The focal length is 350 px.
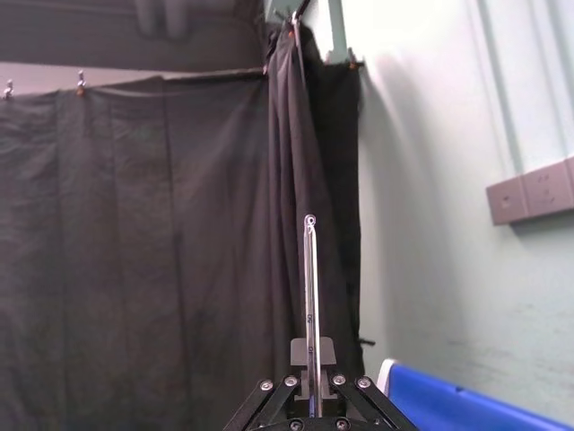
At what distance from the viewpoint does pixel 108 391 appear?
3.593 feet

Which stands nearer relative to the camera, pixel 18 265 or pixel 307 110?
pixel 307 110

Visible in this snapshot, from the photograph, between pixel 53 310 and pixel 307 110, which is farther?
pixel 53 310

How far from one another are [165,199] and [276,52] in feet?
2.067

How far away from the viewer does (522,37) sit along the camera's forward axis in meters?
0.704

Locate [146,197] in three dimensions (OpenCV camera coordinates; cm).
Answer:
(-48.8, -7.9, 119.5)

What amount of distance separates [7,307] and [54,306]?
0.469ft

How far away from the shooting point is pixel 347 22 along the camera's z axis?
144.8 cm

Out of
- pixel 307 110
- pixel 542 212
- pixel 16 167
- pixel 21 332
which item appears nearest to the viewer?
pixel 542 212

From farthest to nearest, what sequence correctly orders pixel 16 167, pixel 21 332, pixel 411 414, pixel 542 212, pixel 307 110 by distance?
1. pixel 16 167
2. pixel 21 332
3. pixel 307 110
4. pixel 542 212
5. pixel 411 414

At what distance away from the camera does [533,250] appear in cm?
70.1

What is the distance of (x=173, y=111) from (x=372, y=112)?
0.715 m

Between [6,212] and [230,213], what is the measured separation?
0.754 meters

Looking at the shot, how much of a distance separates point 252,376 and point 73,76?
2.617 metres

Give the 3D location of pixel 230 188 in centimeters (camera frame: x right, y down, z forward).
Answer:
(-21.0, -11.5, 122.5)

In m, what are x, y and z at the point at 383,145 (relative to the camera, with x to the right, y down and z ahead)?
(0.320, -0.260, 1.217)

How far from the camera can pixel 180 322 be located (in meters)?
1.144

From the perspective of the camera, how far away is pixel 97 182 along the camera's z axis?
1198mm

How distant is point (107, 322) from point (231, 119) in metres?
0.803

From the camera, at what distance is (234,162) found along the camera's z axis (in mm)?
1242

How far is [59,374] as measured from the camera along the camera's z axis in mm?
1094

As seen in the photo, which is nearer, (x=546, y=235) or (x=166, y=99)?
(x=546, y=235)

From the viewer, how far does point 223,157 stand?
123.8 centimetres
